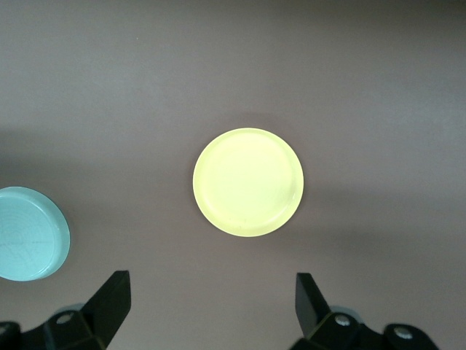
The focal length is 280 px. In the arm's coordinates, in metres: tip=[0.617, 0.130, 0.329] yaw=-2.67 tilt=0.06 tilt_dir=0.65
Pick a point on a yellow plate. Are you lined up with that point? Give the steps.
Yellow plate: at (248, 179)
Going straight down, the gripper lands at: (237, 186)
Gap right in the image ~ 0.019 m
Gap up in the image ~ 0.014 m
Image right, in the arm's axes = (cos(yaw), sin(yaw)) = (cos(-2.67), sin(-2.67)) = (-0.891, -0.454)
Image up, in the arm's axes = (-sin(yaw), cos(yaw)) = (0.454, -0.891)
Move = gap right * image right + gap up * image up = 0.019 * (-0.891, -0.454) + 0.014 * (0.454, -0.891) = (-0.011, -0.021) m
Target = tip + move = (0.617, 0.130) + (-0.011, -0.021) = (0.606, 0.109) m
Length of the move = sqrt((-0.011)**2 + (-0.021)**2) = 0.024 m
Lined up (within 0.02 m)? 0.024 >= 0.02, so no
